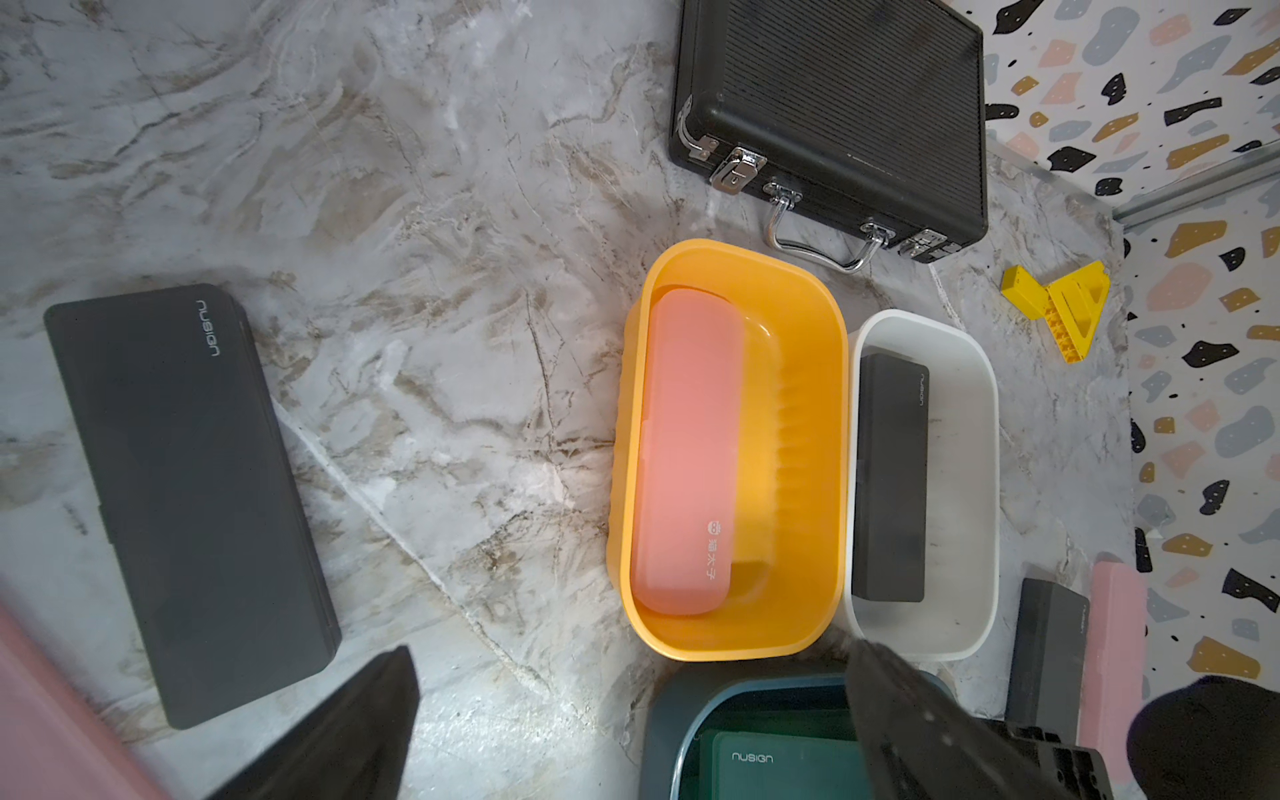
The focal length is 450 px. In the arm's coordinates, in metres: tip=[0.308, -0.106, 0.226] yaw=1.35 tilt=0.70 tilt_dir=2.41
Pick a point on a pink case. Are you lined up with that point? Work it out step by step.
Pink case: at (685, 451)
Where the gripper would land, going straight down: (506, 542)
Offset right in the picture ≈ 0.118 m
Offset up in the picture ≈ 0.056 m
Picture right, in the arm's axes = (cos(yaw), sin(yaw)) = (cos(1.35), sin(1.35)) = (0.219, 0.976)
Picture up, in the arm's axes = (-sin(yaw), cos(yaw)) = (-0.976, 0.219)
Move = offset right × picture right + offset up × picture up = 0.118 × (0.219, 0.976) + 0.056 × (-0.976, 0.219) = (-0.029, 0.127) m
Goal = tip + move = (0.308, -0.106) + (-0.029, 0.127) = (0.279, 0.021) m
Length of the move = √((-0.029)² + 0.127²) = 0.130 m
Lined up (within 0.02 m)? 0.130 ≥ 0.02, so no
